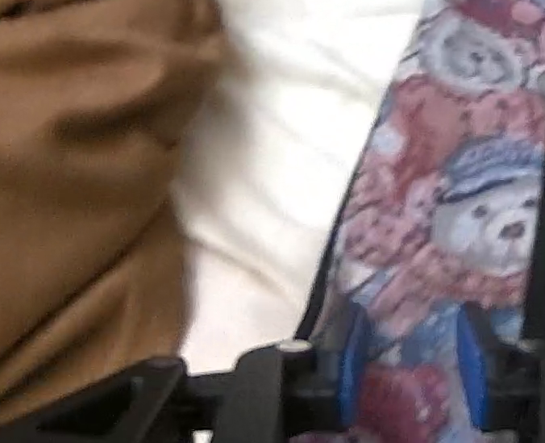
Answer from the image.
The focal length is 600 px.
Who's farther from the camera here, pixel x=47, y=184 or pixel x=239, y=237? Tell me briefly.
Answer:
The more distant is pixel x=239, y=237.
Looking at this photo, what's the depth of pixel x=129, y=187 (cm)? Tell me briefly.
Answer:
Around 16.0 cm.
Please identify which of pixel x=153, y=97 and pixel x=225, y=105 is nearest the camera. Tell me briefly.
Answer:
Pixel x=153, y=97, by the look of it.
Using depth, how far is pixel x=239, y=237 from pixel x=129, y=187 (cm)? Tell me briefly.
Answer:
Somewhere around 3.8 cm.
